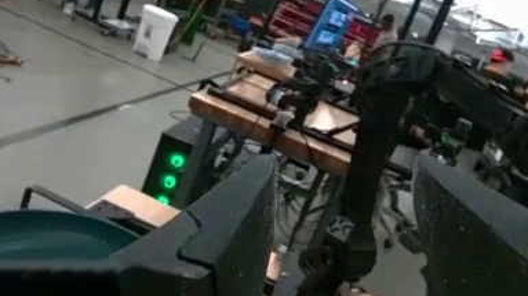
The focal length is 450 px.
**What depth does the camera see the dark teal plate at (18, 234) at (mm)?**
362

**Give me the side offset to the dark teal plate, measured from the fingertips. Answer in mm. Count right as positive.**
-250

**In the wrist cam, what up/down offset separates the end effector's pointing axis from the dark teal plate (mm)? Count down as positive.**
173

